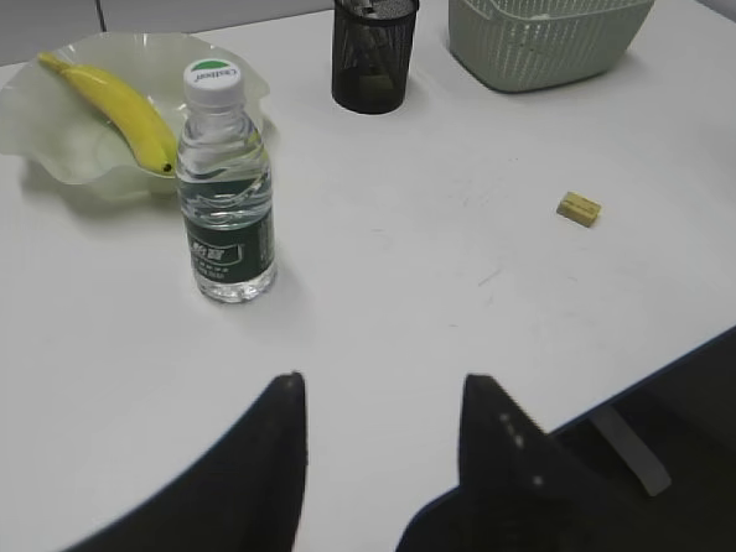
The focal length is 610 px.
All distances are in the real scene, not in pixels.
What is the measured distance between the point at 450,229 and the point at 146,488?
0.296 m

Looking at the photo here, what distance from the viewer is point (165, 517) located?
73 mm

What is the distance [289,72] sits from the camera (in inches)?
25.52

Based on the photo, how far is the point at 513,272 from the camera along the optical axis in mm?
483

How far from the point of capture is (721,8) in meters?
0.875

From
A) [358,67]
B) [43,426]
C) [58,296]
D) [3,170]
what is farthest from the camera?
[358,67]

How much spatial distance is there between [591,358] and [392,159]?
0.826 feet

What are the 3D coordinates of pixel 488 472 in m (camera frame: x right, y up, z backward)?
(0.019, -0.031, -0.097)

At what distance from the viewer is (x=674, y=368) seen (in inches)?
17.29

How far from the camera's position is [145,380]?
0.391 meters

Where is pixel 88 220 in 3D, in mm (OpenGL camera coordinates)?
(-218, 43, -477)

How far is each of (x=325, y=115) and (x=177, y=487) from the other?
0.555m

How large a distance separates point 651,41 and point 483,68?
0.275 meters

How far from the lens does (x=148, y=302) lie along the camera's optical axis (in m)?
0.430

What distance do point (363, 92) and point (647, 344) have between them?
13.59 inches

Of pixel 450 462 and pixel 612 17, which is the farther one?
pixel 612 17

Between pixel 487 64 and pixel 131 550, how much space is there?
25.81 inches

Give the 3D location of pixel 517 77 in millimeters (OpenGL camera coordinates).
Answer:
(158, 211, -641)

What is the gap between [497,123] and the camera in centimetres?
62.0

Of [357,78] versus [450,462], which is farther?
[357,78]

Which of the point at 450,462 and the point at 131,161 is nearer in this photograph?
the point at 450,462

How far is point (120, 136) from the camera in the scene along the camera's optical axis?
545 mm

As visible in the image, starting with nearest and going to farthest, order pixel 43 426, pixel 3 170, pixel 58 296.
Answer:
pixel 43 426 → pixel 58 296 → pixel 3 170
